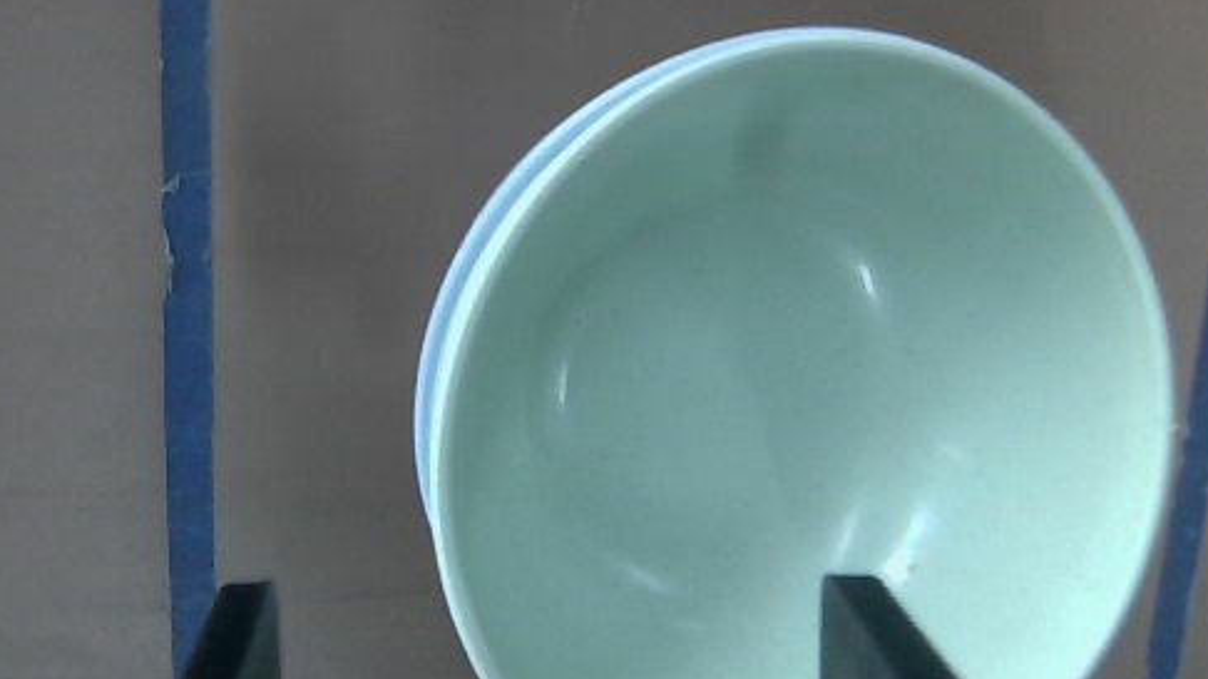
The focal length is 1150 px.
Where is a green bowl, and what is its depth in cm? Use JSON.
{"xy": [811, 314], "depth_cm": 24.7}
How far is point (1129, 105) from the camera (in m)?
0.261
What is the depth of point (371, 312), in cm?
25.0
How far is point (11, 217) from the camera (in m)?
0.238
